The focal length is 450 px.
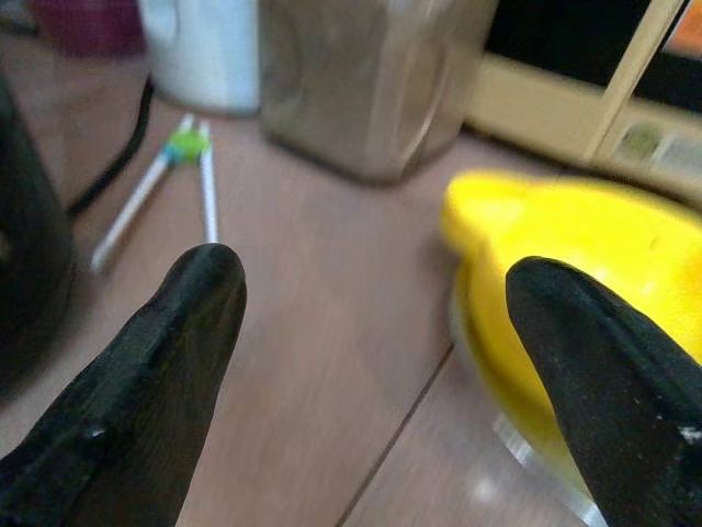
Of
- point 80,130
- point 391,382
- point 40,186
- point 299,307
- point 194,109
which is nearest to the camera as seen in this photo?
point 40,186

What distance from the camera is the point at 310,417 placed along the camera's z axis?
0.159m

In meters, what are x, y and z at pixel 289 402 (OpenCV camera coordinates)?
(-0.023, 0.051, 0.162)

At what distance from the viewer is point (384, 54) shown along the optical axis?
0.697ft

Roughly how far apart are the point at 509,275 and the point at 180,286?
7.2 cm

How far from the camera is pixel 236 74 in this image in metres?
0.287

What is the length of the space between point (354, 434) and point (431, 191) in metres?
0.164

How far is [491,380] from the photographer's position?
161 mm

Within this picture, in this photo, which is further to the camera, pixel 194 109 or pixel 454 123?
pixel 194 109

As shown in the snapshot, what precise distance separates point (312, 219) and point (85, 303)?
0.115m

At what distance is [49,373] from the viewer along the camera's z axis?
16.1 centimetres

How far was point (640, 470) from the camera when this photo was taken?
0.208 ft

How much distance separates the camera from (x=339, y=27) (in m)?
0.217

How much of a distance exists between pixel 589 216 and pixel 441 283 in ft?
0.235

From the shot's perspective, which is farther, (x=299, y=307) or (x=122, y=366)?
(x=299, y=307)

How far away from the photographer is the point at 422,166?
292 millimetres

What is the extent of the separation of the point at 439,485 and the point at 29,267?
14.7 centimetres

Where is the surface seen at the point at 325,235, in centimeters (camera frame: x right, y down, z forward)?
(-1.4, -1.5, 23.3)

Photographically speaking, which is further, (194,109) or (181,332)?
(194,109)

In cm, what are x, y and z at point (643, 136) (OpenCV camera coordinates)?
(17.3, -7.5, 25.9)

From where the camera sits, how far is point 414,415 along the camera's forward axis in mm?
163

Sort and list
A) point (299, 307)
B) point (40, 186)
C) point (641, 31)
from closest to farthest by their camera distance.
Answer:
point (40, 186), point (299, 307), point (641, 31)
